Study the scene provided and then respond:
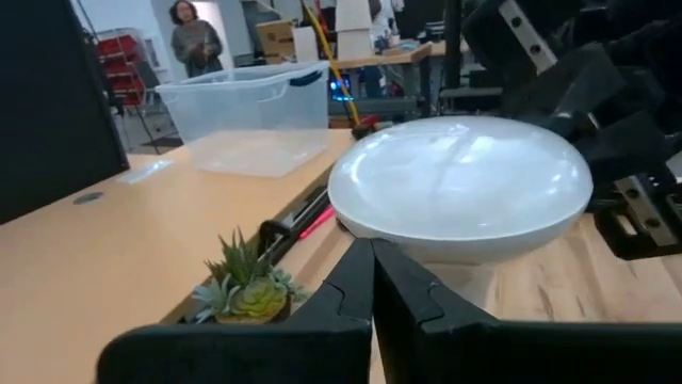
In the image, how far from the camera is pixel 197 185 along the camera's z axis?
952 millimetres

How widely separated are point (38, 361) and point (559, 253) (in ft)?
2.50

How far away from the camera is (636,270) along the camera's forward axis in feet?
1.58

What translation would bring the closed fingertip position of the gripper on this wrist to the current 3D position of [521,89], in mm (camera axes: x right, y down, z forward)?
(109, -89, 119)

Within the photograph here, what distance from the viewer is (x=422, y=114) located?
2.40m

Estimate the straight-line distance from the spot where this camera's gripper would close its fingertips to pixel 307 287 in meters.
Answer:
0.45

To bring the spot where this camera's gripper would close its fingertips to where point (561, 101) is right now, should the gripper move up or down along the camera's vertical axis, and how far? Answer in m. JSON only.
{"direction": "up", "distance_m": 0.074}

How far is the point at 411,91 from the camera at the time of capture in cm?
248.2

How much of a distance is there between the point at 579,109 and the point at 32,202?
1258 millimetres

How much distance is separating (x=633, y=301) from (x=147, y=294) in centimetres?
69.2

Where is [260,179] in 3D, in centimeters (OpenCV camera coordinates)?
(-22.2, -4.0, 92.1)

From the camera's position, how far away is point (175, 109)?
96.7cm

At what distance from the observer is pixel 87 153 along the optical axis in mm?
1050

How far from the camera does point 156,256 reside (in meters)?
0.65

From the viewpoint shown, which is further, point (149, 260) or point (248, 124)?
point (248, 124)

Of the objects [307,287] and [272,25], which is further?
[272,25]

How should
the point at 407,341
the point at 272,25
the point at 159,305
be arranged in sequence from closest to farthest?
the point at 407,341 → the point at 159,305 → the point at 272,25

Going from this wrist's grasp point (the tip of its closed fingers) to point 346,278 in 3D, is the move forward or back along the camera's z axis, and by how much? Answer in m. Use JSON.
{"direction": "back", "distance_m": 0.035}

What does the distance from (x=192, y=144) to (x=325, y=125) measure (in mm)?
400

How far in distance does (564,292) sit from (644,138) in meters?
0.33

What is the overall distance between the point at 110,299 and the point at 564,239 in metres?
0.75

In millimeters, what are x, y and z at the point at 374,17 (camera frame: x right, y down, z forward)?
(206, -1182, 2294)

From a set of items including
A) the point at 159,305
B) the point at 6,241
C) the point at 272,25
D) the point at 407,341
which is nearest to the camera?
the point at 407,341

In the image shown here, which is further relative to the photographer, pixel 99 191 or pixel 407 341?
pixel 99 191

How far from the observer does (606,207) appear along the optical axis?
0.764ft

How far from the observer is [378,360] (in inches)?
15.96

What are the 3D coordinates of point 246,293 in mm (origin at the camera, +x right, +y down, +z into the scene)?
(-119, 122, 422)
